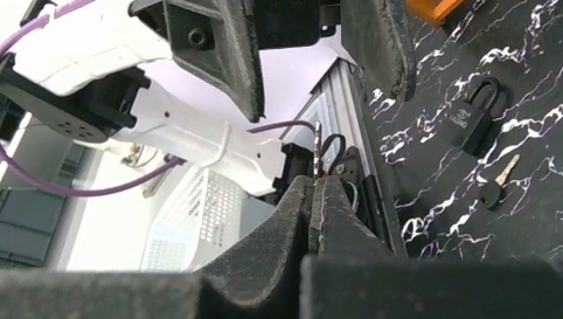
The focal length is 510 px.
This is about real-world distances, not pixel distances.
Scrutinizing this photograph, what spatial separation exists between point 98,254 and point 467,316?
2.40 meters

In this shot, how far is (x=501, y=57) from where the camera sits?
1.821ft

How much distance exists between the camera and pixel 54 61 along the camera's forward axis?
43.7 centimetres

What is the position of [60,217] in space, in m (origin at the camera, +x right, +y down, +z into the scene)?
(-1.094, 0.287, 2.698)

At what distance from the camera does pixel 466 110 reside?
547mm

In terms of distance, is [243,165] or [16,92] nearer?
[16,92]

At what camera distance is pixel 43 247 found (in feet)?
8.45

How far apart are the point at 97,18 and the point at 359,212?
43.3cm

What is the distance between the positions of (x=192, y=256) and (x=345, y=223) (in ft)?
3.04

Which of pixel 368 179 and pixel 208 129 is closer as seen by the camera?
pixel 208 129

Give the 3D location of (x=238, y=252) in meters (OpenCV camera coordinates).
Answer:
(-0.007, 0.016, 0.089)

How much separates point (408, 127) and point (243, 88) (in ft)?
1.83

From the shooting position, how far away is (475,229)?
50.9cm

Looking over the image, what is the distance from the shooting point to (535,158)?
1.539 feet

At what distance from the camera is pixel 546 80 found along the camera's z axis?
0.49 meters

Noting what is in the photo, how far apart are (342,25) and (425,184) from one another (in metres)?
0.45

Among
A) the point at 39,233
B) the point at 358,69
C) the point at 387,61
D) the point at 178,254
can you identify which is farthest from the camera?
the point at 39,233

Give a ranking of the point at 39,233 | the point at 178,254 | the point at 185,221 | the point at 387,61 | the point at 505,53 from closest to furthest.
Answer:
the point at 387,61 → the point at 505,53 → the point at 178,254 → the point at 185,221 → the point at 39,233

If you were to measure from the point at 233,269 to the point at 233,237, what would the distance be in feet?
3.21

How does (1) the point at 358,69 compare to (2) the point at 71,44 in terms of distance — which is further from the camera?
(1) the point at 358,69

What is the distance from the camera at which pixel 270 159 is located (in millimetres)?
635

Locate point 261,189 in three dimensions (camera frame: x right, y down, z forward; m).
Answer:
(-0.023, 0.037, 0.638)

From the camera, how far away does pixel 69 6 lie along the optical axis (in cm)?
41.7
